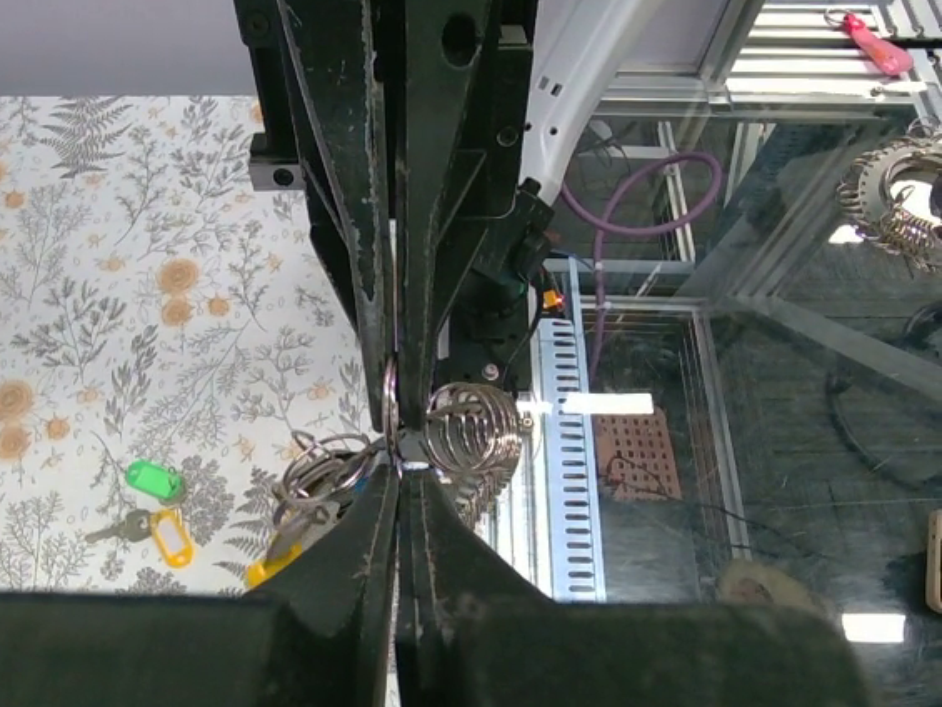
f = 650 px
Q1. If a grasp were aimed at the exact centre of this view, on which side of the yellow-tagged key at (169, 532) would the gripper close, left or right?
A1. Right

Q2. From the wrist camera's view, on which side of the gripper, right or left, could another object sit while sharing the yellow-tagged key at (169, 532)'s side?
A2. Left

